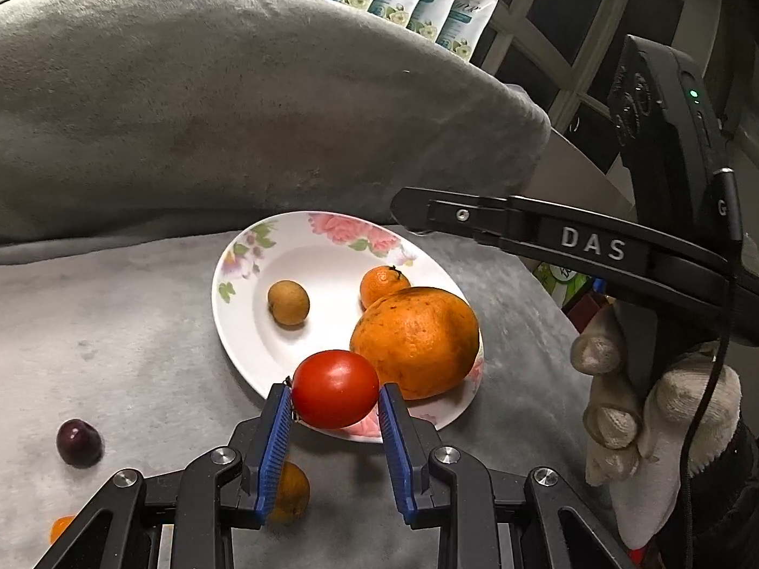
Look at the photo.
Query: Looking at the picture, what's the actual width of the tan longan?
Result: around 2.6 cm
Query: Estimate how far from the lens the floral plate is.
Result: around 18.6 cm
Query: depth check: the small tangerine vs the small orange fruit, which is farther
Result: the small tangerine
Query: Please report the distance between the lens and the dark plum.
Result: around 10.6 cm
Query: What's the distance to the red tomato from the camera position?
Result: around 11.3 cm
